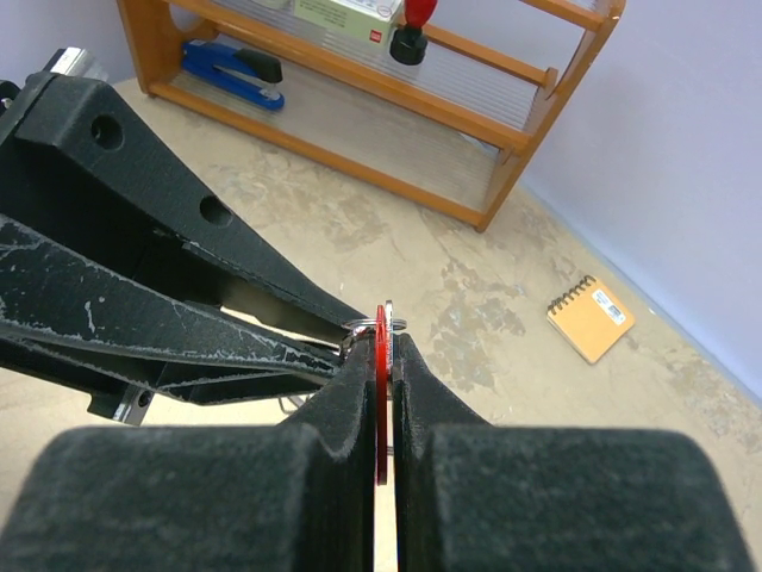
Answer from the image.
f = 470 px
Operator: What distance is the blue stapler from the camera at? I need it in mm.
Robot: 636 mm.
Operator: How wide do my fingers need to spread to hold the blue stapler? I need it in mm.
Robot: 63 mm.
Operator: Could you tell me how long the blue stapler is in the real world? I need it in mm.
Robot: 136 mm.
